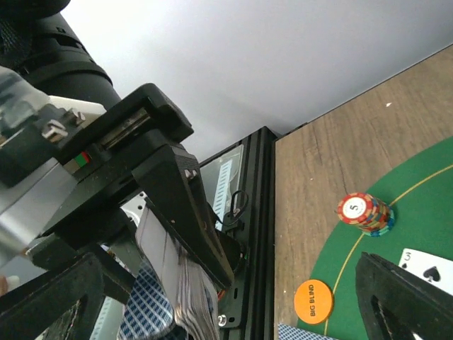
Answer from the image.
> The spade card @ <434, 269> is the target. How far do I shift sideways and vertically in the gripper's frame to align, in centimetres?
It's 19.0 cm right and 11.8 cm down.
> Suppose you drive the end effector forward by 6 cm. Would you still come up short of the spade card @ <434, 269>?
yep
